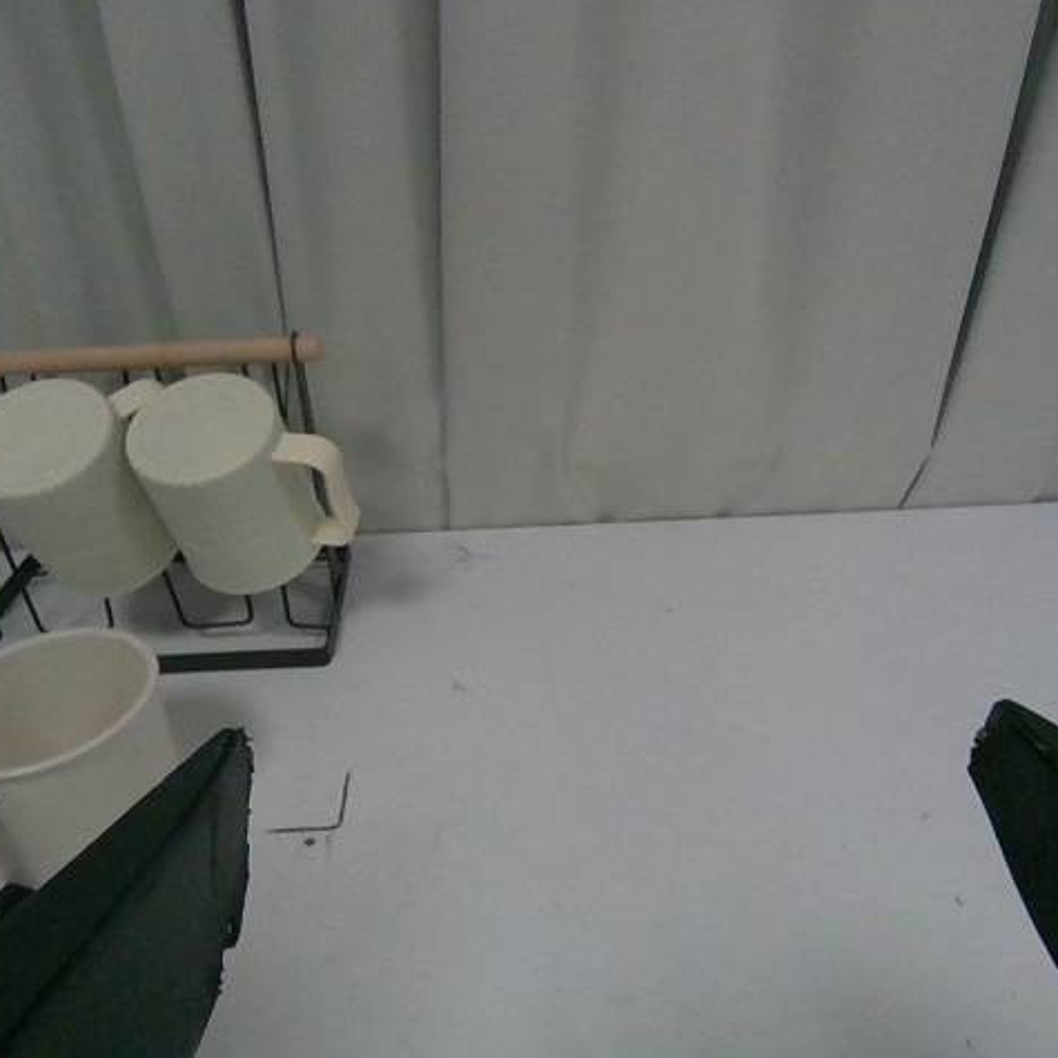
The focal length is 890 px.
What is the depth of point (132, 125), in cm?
45.5
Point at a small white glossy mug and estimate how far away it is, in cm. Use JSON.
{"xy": [41, 455], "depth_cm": 42.0}
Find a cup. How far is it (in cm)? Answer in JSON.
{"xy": [50, 736], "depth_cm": 41.8}
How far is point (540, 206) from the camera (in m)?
0.50
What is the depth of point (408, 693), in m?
0.50
